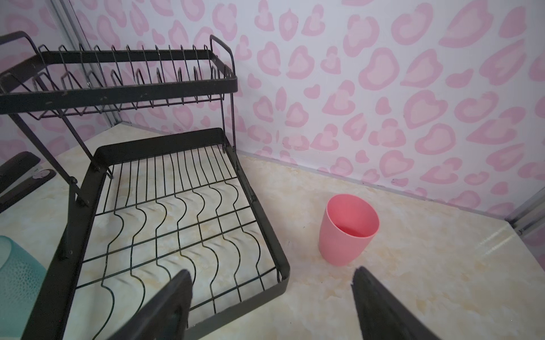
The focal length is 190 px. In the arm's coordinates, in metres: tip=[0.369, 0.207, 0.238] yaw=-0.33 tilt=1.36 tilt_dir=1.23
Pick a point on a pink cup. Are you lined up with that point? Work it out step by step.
Pink cup: pixel (350, 240)
Going straight down, the gripper lands: below the image
Offset right in the image: about 0.119 m
Offset up in the image: about 0.109 m
Image right, in the arm's axes = (cos(yaw), sin(yaw)) = (cos(-0.33), sin(-0.33)) = (0.946, -0.324)
Image up, in the arm's axes = (-sin(yaw), cos(yaw)) = (0.324, 0.946)
Move = offset right * image right + offset up * image up = 0.119 * (0.946, -0.324) + 0.109 * (0.324, 0.946) = (0.148, 0.065) m
Goal = tip + move = (0.369, 0.207) + (0.148, 0.065) = (0.517, 0.272) m
Length of the move = sqrt(0.148^2 + 0.065^2) = 0.162 m
Lined up (within 0.02 m)? 0.162 >= 0.02, so no
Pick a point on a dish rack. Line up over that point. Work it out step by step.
Dish rack: pixel (165, 209)
Going straight down, the gripper lands: below the image
Offset right in the image: about -0.196 m
Offset up in the image: about 0.208 m
Image right, in the arm's axes = (cos(yaw), sin(yaw)) = (cos(-0.33), sin(-0.33)) = (0.946, -0.324)
Image up, in the arm's axes = (-sin(yaw), cos(yaw)) = (0.324, 0.946)
Move = offset right * image right + offset up * image up = -0.196 * (0.946, -0.324) + 0.208 * (0.324, 0.946) = (-0.118, 0.260) m
Goal = tip + move = (0.369, 0.207) + (-0.118, 0.260) = (0.251, 0.467) m
Length of the move = sqrt((-0.118)^2 + 0.260^2) = 0.286 m
Lined up before moving (within 0.02 m)? 0.286 >= 0.02, so no
